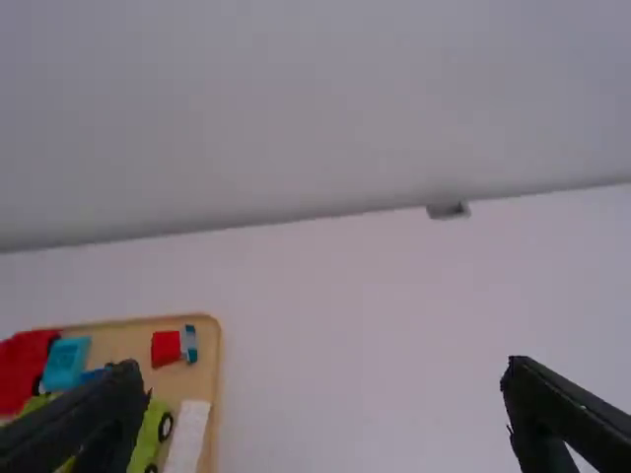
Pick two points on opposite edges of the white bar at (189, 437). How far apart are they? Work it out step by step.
True size ≈ 3.3 cm
Edges: (173, 433), (203, 442)
Size in the image = √((203 - 173)² + (442 - 433)²) = 31 px
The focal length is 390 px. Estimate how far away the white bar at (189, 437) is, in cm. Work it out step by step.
Distance from the camera = focal length × true size / size in the image = 390 × 3.3 / 31 = 41.5 cm
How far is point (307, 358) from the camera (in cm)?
45.8
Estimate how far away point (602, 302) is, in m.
0.499
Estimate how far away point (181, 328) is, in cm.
48.2
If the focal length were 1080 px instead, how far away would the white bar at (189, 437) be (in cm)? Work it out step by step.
Distance from the camera = focal length × true size / size in the image = 1080 × 3.3 / 31 = 115.0 cm
